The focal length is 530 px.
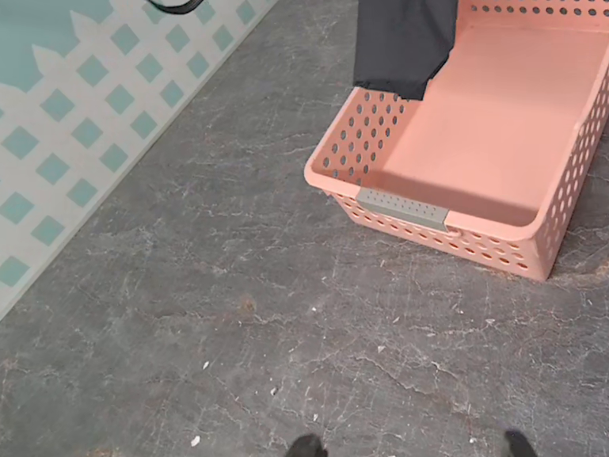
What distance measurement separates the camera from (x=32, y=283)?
29.84 inches

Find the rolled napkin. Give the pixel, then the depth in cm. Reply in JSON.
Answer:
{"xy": [405, 25], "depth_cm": 31.3}

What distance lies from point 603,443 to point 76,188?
706 mm

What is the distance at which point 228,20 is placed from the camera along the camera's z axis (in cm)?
87.2

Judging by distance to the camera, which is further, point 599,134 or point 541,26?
point 541,26

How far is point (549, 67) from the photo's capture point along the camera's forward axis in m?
0.481

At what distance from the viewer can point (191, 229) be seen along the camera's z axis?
0.622m

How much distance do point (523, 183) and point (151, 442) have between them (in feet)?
1.224

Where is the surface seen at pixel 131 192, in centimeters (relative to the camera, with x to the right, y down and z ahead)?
(-20.5, -4.5, 71.7)

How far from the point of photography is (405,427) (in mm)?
387

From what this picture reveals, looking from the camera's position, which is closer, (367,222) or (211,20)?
(367,222)

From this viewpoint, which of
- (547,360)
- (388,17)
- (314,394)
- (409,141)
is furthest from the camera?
(409,141)

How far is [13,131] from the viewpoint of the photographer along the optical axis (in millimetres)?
728

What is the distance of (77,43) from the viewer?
743mm

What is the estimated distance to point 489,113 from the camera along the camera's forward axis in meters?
0.490

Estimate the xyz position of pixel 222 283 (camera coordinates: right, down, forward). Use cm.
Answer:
(-7.4, 4.8, 55.6)

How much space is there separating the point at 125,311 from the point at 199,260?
8.8 centimetres

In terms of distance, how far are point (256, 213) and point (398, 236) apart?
0.583 ft
